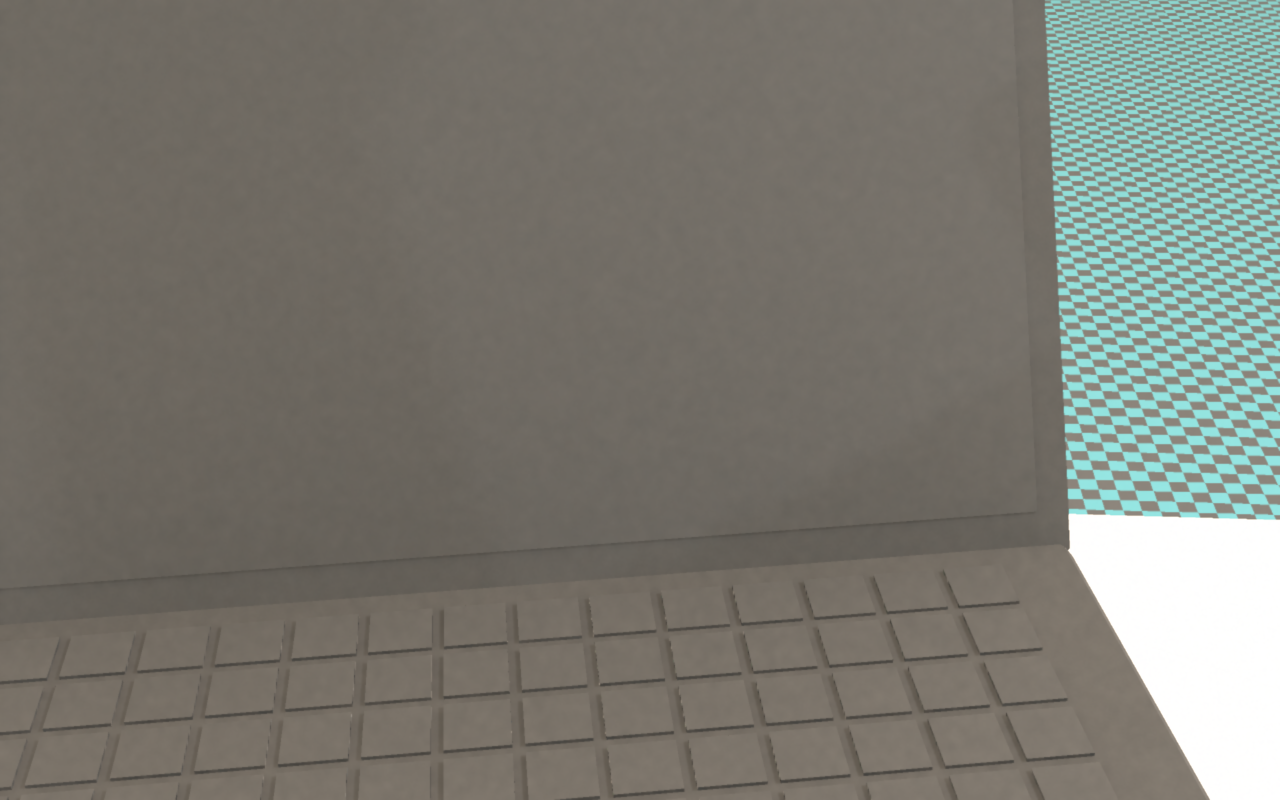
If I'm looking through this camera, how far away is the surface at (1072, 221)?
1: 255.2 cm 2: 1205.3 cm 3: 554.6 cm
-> 1
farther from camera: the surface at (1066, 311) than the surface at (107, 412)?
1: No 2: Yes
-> 2
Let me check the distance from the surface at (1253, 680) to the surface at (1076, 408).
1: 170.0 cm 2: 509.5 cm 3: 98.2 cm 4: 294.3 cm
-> 1
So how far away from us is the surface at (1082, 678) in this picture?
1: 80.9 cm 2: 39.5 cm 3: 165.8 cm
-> 2
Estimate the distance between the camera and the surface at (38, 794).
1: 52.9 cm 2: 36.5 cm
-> 2
